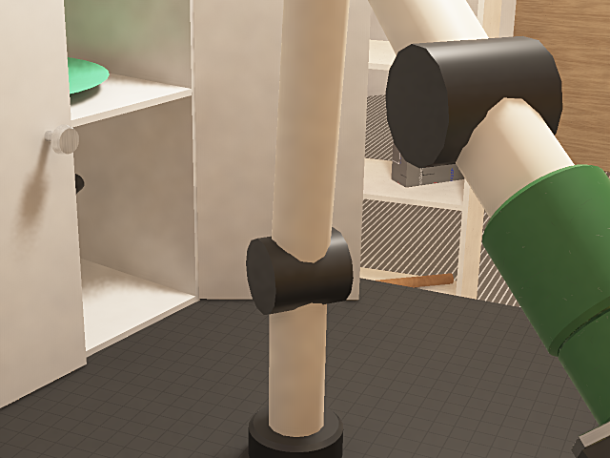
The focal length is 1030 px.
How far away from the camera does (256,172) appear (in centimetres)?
116.1

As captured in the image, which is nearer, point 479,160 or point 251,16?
point 479,160

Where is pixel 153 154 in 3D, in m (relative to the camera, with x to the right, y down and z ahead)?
(-0.174, -0.086, 1.184)

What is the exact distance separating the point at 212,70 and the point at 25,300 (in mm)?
326

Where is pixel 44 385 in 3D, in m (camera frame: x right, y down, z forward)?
(-0.258, 0.155, 1.017)

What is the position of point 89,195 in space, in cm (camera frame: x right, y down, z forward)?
(-26.7, -4.2, 127.0)

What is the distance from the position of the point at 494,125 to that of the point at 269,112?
65.0 centimetres

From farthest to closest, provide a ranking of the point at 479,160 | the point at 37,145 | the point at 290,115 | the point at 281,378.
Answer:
the point at 37,145 → the point at 281,378 → the point at 290,115 → the point at 479,160

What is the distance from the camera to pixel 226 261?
1199 millimetres

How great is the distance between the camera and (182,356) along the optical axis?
1.085 metres

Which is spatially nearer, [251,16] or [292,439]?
[292,439]

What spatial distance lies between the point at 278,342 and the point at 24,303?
0.271 m

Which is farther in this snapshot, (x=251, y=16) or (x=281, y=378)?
(x=251, y=16)

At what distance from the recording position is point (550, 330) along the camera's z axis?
469 millimetres

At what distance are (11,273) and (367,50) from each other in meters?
0.445

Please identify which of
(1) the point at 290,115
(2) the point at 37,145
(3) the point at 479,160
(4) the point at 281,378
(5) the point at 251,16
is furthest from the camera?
(5) the point at 251,16

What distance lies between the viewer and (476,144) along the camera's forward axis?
0.509 meters

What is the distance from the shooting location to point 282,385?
863mm

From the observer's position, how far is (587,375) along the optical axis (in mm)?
456

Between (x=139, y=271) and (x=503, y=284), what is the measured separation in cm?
199.1

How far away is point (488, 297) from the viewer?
9.807 feet

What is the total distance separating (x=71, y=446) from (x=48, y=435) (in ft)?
0.097

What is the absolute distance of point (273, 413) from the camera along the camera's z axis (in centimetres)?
88.1
